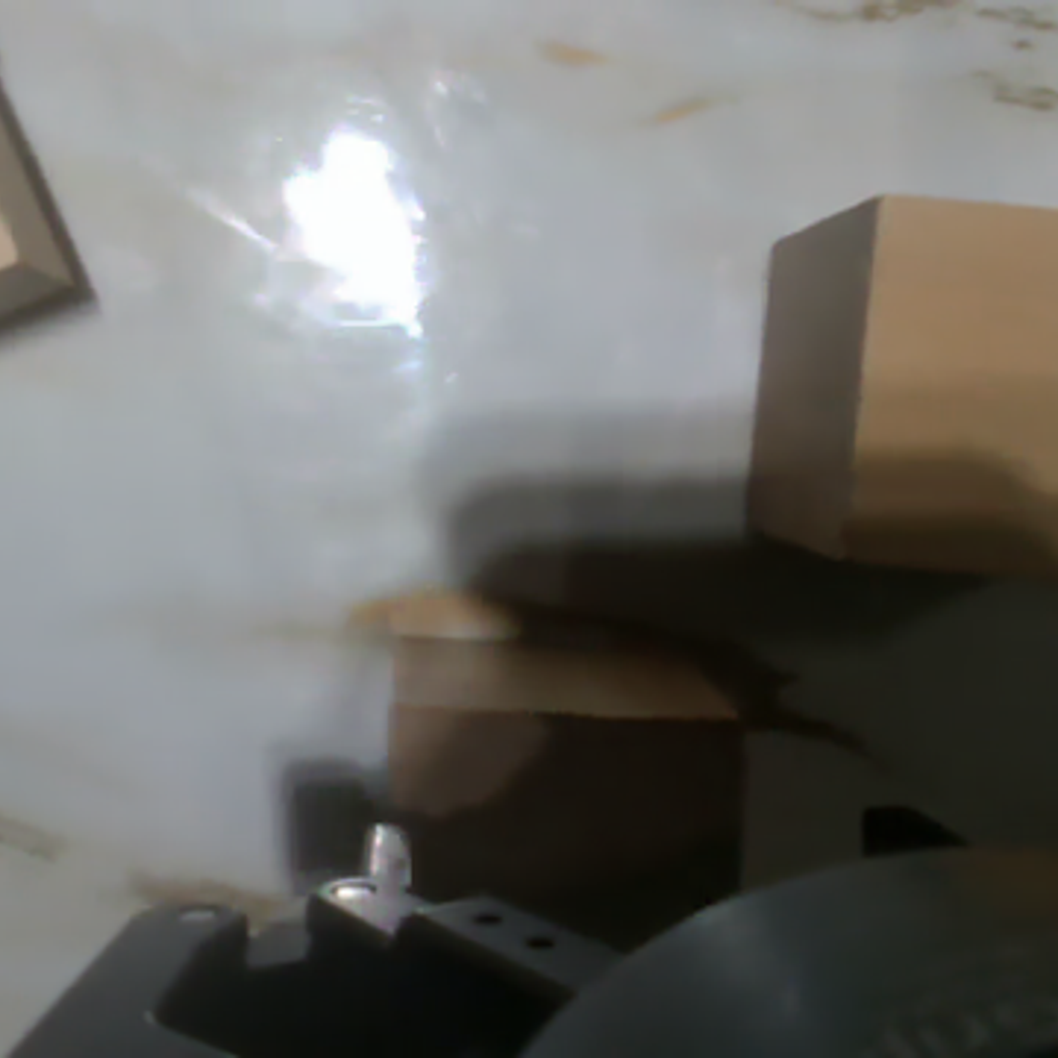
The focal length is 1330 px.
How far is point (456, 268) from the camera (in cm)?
26.8
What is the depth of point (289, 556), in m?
0.274
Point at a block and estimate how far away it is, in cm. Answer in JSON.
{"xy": [997, 357], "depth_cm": 21.2}
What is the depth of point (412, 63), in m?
0.263
